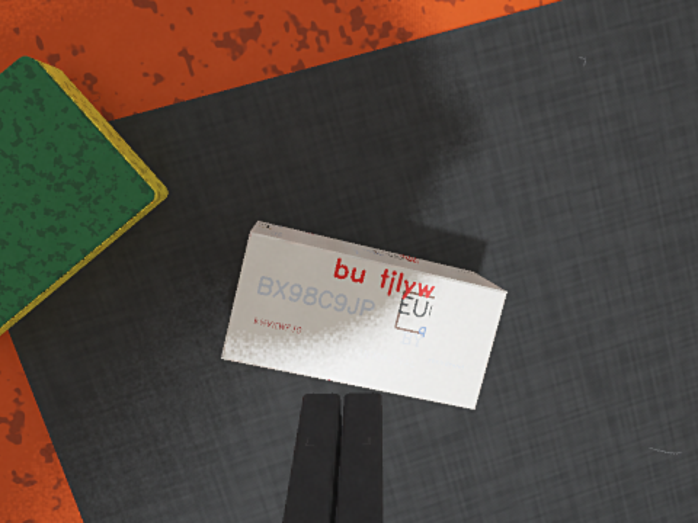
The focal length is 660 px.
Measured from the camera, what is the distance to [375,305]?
0.793ft

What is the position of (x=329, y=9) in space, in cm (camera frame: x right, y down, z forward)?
(-0.8, -10.5, 27.5)

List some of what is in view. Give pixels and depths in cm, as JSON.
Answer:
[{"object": "box", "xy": [362, 317], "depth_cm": 24.2}, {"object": "sponge", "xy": [18, 204], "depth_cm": 24.4}]

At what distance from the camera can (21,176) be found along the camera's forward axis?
0.24 m

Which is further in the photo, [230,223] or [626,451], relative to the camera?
[626,451]

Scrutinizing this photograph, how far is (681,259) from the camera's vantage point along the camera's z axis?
30.1 cm

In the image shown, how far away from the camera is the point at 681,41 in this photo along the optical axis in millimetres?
286

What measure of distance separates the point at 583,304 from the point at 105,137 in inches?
8.46

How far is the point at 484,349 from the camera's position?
247mm

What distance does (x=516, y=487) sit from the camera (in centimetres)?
31.0

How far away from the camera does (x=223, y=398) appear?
29.3 cm

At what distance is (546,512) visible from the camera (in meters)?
0.31

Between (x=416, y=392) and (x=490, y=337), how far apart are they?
0.04 metres

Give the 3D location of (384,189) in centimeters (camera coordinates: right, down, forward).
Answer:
(1.6, -3.1, 28.5)

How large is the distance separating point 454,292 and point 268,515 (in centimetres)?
14.1

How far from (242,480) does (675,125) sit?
253 millimetres
